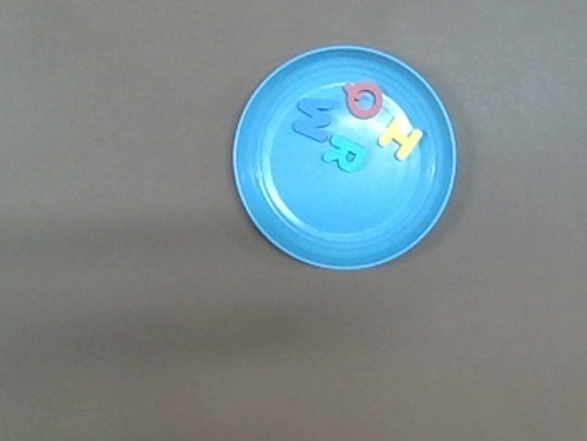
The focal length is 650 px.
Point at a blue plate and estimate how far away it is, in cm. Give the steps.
Pixel: (343, 140)
Edges: (233, 158), (456, 158)
Apparent size = 456 - 233 = 223 px
Physical size ≈ 19.9 cm
Depth = focal length * physical size / apparent size = 650 * 19.9 / 223 = 58.0 cm
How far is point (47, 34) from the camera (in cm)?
58.5
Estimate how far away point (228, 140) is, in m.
0.595
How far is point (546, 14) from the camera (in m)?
0.574
